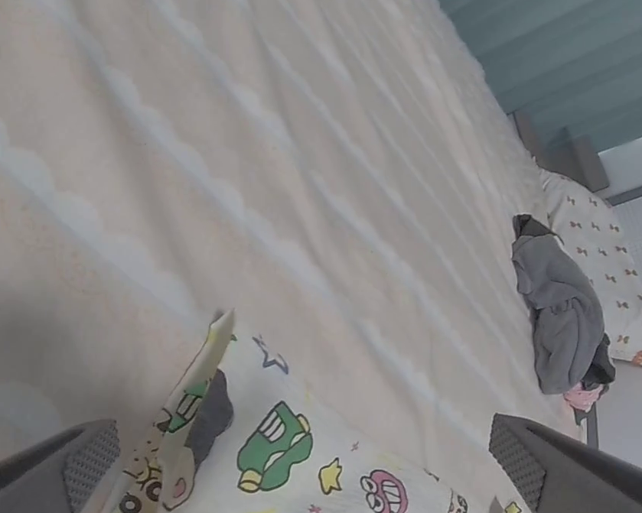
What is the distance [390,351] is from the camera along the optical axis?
315 millimetres

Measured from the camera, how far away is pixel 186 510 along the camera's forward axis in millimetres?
134

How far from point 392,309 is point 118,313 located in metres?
0.227

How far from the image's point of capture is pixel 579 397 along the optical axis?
0.831m

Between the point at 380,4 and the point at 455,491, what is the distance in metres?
0.669

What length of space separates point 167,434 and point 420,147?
44.2 centimetres

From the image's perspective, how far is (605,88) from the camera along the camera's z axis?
1.358 metres

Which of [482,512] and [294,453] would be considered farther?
[482,512]

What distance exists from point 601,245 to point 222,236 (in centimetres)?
132.7

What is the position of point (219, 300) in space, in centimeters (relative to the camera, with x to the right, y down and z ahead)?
(-5.3, 2.4, 20.5)

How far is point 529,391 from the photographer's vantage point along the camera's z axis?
0.596m

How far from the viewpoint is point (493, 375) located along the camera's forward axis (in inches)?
18.87

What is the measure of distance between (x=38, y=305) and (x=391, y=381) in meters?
0.250

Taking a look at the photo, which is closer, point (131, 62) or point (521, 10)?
point (131, 62)

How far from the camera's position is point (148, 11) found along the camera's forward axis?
0.212 m

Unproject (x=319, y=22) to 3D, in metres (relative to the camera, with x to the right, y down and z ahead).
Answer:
(0.000, -0.246, 0.378)

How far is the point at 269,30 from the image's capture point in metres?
0.308

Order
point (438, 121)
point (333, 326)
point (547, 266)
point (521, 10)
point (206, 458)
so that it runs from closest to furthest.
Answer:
point (206, 458) < point (333, 326) < point (438, 121) < point (547, 266) < point (521, 10)

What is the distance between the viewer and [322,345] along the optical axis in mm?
257

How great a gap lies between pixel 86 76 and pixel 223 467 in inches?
7.79

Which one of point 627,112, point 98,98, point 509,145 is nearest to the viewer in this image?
point 98,98

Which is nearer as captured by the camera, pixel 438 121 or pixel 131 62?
pixel 131 62

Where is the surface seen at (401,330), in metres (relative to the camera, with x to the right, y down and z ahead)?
(0.068, 0.063, 0.334)
